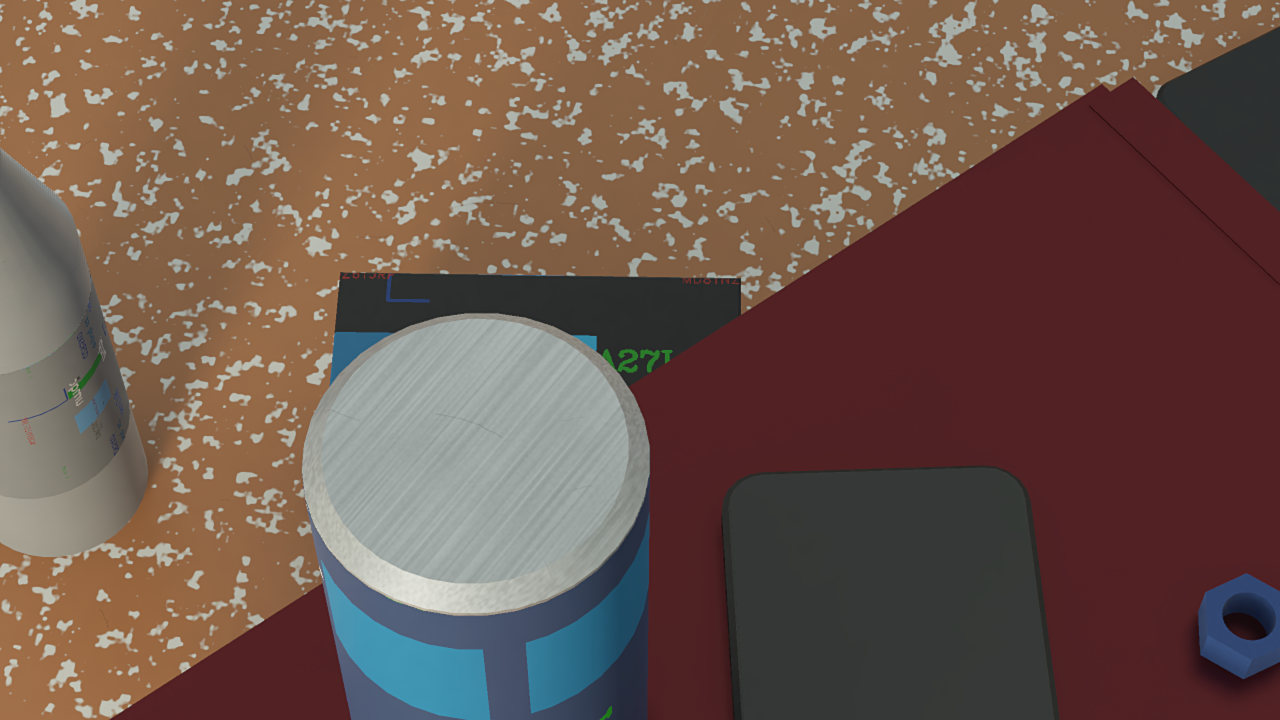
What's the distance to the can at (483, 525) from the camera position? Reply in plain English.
Maybe 495 mm.
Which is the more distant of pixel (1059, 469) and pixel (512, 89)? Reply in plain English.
Pixel (512, 89) is the more distant one.
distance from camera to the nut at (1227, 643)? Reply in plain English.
607 mm or so.
